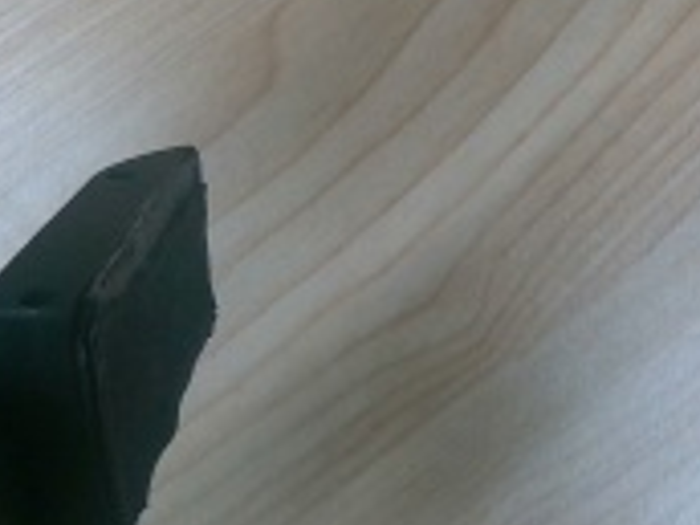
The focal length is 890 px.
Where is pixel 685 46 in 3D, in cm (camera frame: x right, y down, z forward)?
(6.9, -4.4, 17.5)

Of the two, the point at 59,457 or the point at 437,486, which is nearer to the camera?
the point at 59,457

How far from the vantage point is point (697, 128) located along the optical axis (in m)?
0.172

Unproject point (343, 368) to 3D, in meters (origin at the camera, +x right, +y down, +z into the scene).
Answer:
(-0.001, 0.020, 0.168)

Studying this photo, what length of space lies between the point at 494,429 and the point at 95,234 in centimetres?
9.8

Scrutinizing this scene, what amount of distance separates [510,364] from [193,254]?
82 millimetres

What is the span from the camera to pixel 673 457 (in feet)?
0.532

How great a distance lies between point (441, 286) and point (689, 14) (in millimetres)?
77

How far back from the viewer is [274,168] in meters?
0.175

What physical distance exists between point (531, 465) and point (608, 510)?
0.054ft

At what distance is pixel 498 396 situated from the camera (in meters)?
0.166

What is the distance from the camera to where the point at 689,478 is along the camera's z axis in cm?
16.1

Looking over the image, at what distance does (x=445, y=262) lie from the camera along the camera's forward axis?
0.170m

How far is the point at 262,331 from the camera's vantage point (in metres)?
0.170

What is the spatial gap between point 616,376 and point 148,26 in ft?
0.381

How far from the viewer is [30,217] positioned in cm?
17.6

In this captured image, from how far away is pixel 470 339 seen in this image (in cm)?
16.8

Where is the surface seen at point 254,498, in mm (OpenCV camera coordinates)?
(-17, 43, 166)

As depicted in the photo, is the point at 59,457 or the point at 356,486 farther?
the point at 356,486

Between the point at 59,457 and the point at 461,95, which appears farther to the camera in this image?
the point at 461,95

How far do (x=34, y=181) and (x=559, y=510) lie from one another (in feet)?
0.390
